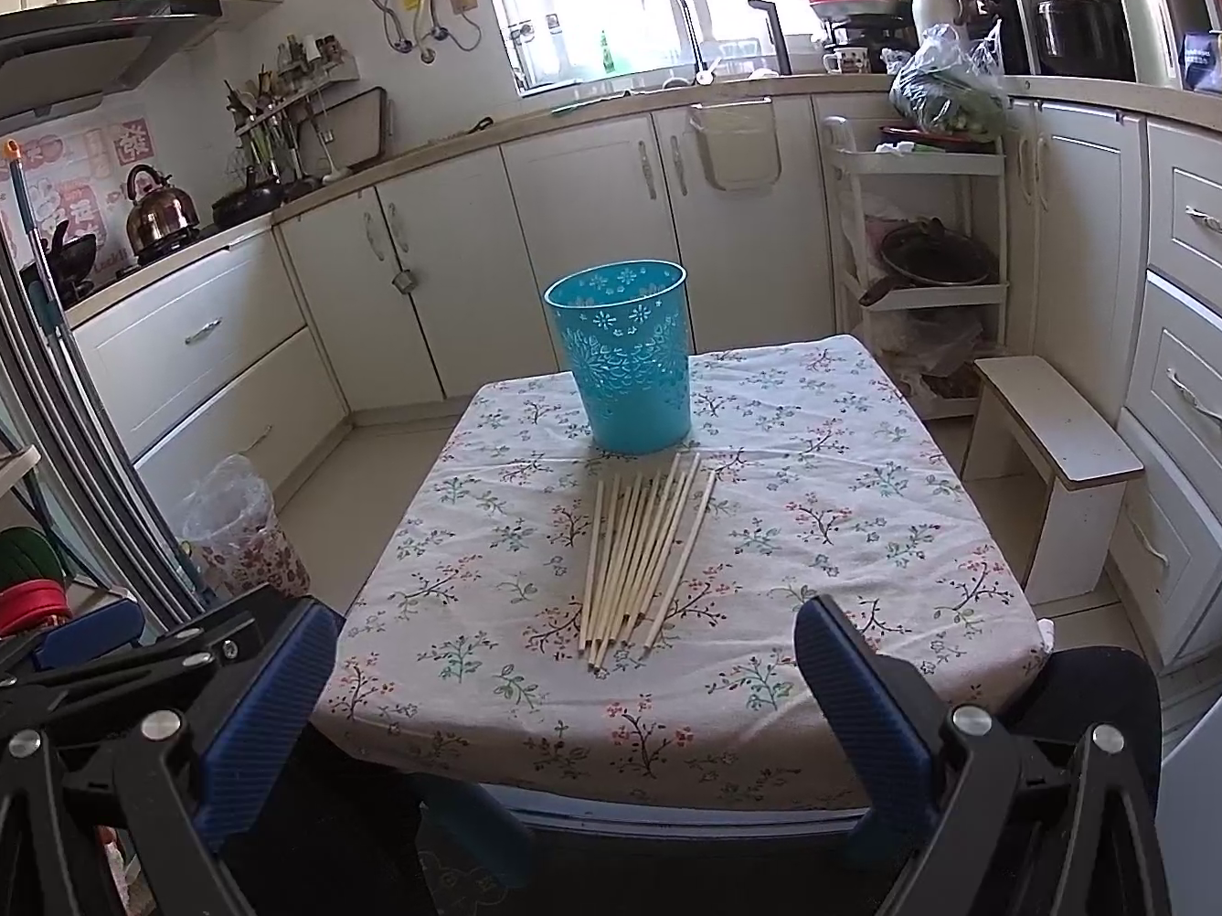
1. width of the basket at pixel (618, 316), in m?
approximately 0.11 m
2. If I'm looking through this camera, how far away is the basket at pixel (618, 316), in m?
approximately 0.45 m
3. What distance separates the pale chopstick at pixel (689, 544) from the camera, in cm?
approximately 41 cm
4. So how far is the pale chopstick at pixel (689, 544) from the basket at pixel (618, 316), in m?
approximately 0.19 m
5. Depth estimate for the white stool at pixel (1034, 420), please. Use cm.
approximately 64 cm
